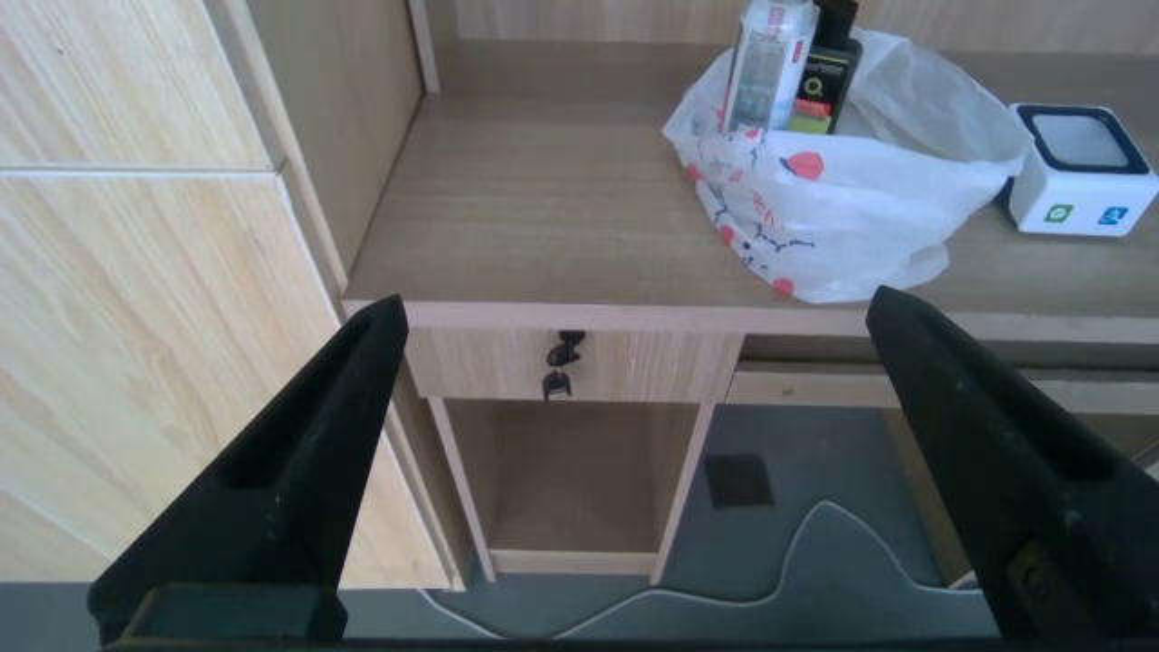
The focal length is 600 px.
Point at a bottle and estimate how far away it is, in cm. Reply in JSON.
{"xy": [774, 55], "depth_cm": 44.4}
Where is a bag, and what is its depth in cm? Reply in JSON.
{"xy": [839, 209], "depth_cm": 41.4}
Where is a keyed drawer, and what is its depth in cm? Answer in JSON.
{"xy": [641, 364], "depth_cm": 53.2}
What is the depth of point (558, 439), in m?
1.036
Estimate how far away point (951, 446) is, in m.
0.099
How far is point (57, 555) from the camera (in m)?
0.917
